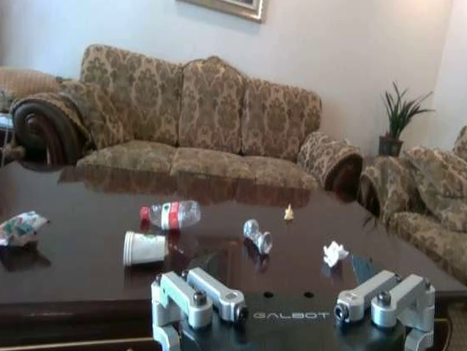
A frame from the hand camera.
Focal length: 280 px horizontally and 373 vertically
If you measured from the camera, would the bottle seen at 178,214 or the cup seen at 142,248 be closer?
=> The cup is closer.
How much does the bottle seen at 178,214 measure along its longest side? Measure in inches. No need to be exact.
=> Maybe 8 inches.
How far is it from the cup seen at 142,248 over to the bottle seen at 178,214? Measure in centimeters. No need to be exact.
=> Straight line: 19 centimeters.
